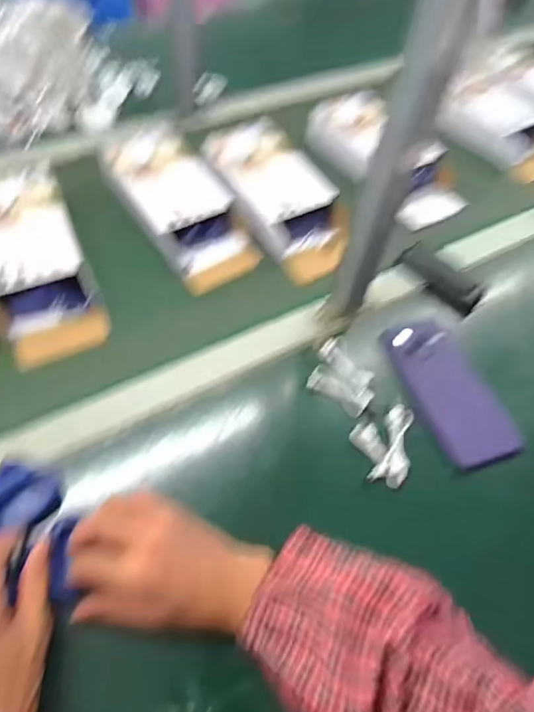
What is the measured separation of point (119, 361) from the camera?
0.782 m

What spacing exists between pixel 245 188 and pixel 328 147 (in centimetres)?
20.7

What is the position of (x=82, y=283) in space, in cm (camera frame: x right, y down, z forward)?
(-20.4, -8.1, 49.7)

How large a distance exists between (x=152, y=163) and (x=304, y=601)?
0.507 metres

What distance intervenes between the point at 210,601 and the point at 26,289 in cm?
34.8

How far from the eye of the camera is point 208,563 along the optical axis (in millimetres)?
369

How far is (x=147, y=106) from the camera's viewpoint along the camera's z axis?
28.66 inches

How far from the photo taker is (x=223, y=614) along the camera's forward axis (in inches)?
14.04

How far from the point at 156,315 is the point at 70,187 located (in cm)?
25.4

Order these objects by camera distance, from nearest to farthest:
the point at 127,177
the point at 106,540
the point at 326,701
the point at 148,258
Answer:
the point at 326,701 < the point at 106,540 < the point at 127,177 < the point at 148,258

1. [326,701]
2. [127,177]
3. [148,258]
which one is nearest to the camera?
[326,701]

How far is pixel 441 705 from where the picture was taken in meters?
0.325

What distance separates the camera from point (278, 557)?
377 millimetres

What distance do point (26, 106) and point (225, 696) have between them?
756mm

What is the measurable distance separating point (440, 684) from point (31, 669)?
266mm

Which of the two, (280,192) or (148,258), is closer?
(280,192)

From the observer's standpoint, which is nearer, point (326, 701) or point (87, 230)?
point (326, 701)

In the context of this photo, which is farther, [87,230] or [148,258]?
[148,258]

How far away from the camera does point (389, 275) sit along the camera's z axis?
59.1 cm

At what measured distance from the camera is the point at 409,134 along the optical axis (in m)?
0.340

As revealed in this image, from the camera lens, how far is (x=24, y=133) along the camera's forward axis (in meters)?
0.635

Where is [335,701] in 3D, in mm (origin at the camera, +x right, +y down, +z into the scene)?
(41, 213, 321)

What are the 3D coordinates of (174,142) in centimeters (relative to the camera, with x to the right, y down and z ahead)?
(-12.6, -29.2, 59.8)
